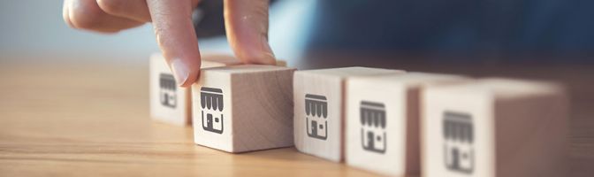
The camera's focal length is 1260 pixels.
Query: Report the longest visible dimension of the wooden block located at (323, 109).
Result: Around 32 mm.
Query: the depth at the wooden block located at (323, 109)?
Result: Around 442 mm.
